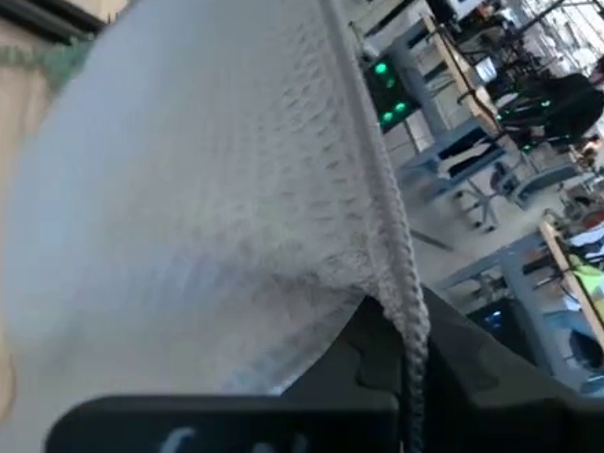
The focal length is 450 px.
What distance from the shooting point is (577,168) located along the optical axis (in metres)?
3.81

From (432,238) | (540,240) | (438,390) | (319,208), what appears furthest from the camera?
(432,238)

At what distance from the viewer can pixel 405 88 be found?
134.08 inches

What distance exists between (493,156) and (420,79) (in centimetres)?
84.2

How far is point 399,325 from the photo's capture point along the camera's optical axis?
0.269 ft

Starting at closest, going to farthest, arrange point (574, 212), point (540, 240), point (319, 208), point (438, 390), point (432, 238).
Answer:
point (438, 390) → point (319, 208) → point (540, 240) → point (432, 238) → point (574, 212)

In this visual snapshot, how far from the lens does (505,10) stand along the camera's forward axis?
3766 millimetres

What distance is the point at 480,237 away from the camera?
4.29 meters

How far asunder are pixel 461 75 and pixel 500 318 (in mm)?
1797

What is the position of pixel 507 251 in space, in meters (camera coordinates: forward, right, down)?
(2.927, 1.397, 0.168)

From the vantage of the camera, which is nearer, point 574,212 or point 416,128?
point 416,128

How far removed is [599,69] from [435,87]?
1.24m

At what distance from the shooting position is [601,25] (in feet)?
11.12

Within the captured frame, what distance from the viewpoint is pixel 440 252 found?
3.37 meters

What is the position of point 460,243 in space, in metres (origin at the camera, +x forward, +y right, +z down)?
(3.774, 1.375, 0.142)

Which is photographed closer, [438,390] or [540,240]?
[438,390]

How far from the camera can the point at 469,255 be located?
3.80 metres

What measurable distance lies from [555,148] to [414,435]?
4.34 m

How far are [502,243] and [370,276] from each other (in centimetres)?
495.8

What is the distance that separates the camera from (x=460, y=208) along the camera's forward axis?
4278 millimetres

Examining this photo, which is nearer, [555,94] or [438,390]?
[438,390]

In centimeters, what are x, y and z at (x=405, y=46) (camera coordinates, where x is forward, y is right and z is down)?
(367.7, 86.9, -150.9)

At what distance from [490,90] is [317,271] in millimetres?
3830
